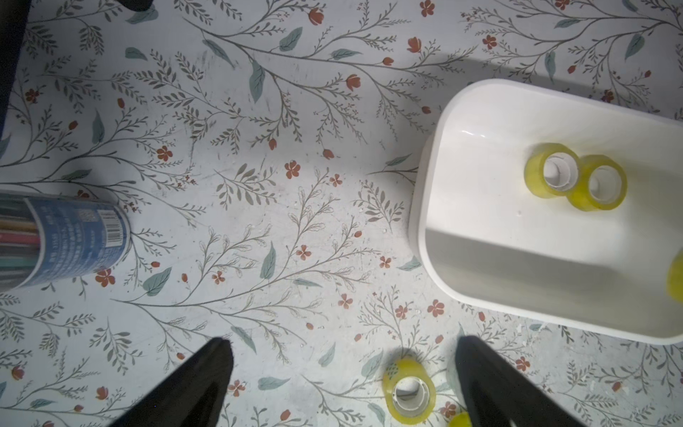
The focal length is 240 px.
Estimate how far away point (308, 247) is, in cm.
24.5
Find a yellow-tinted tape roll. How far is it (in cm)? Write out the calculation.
Location: (411, 410)
Endpoints: (385, 398), (433, 384)
Size in the image = √((433 - 385)² + (398 - 384)²) = 50 px
Real size ≈ 4.8 cm
Depth = focal length × real size / size in the image = 240 × 4.8 / 50 = 23.0 cm
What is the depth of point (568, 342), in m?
0.25
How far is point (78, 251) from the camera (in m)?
0.19
